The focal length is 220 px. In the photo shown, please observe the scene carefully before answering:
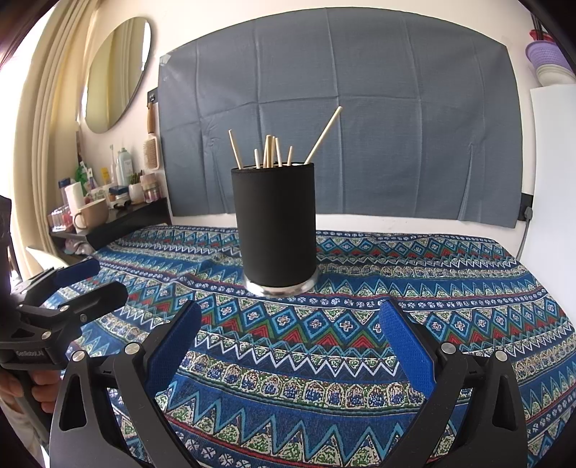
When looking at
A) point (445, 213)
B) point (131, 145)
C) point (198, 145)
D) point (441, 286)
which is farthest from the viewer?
point (131, 145)

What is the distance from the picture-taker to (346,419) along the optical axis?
12.6 cm

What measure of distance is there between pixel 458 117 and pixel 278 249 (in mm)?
566

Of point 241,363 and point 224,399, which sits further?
point 241,363

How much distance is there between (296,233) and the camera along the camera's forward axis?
26.9 cm

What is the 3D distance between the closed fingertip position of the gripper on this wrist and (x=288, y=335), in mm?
112

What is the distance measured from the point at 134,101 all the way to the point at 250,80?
20.15 inches

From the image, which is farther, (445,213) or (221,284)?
(445,213)

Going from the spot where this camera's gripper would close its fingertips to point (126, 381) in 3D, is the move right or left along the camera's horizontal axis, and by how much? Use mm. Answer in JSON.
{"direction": "left", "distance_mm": 47}

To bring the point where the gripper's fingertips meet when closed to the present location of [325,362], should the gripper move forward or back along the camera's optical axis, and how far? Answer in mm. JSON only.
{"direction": "forward", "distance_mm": 56}

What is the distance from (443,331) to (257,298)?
23.8 cm

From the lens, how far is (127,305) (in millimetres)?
261

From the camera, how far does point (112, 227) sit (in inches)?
19.32

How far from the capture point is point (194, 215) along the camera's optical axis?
69.7 centimetres

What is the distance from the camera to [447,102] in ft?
1.209

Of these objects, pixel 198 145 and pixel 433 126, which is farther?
pixel 198 145

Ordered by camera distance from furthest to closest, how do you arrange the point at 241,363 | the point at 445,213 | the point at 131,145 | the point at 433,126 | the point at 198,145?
the point at 131,145 > the point at 198,145 > the point at 445,213 > the point at 433,126 > the point at 241,363

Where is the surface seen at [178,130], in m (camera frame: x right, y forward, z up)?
(-0.352, 0.589, 0.352)

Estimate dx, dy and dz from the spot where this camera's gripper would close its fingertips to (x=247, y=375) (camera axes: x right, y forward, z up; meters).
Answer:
(-0.038, 0.044, -0.088)

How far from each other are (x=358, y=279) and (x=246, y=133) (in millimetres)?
468

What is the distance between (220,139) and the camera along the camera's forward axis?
56.7cm

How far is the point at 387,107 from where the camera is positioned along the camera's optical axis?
1.401ft

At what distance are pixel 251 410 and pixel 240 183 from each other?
23.6 cm

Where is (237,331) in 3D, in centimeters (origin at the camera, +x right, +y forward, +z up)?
(-5.6, 22.9, -10.2)

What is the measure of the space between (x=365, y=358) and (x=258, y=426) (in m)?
0.117

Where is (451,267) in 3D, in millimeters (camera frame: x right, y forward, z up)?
(284, 305, -48)

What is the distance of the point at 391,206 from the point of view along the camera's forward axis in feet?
1.718
